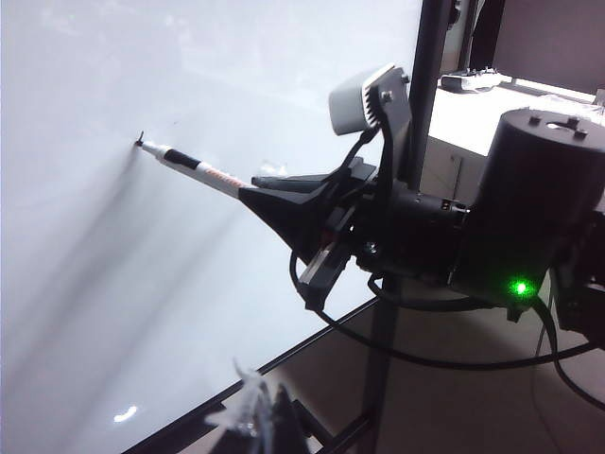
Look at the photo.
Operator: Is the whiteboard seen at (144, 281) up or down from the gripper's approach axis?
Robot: Down.
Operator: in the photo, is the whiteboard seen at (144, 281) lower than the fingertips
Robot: No.
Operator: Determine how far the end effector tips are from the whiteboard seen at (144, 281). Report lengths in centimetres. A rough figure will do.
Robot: 35cm.
